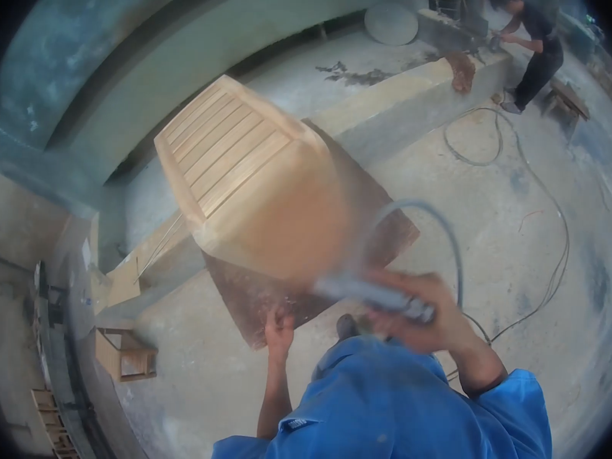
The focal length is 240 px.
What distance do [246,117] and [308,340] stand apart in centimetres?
132.2

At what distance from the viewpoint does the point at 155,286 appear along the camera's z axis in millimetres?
1561

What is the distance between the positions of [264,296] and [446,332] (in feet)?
2.341

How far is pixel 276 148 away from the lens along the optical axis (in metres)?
0.417

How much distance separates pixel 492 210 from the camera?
1.187 meters

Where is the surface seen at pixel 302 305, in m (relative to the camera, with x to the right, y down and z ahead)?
(-0.012, 0.245, 0.736)

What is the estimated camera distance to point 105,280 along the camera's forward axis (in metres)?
1.447

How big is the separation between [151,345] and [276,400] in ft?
6.796

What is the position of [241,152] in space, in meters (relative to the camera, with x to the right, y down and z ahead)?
(-0.128, -0.154, 0.442)

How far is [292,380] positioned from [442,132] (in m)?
2.189

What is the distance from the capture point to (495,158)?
1.306 m

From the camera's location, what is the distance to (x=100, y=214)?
199.8 cm

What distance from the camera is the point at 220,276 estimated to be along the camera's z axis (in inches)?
34.70

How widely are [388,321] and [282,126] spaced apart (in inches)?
15.41

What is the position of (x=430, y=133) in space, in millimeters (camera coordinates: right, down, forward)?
(958, -736, 1517)

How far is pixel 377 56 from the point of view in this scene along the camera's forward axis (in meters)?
1.942

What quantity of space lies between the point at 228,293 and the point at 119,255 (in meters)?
1.932

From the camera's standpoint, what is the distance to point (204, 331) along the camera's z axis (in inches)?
60.74
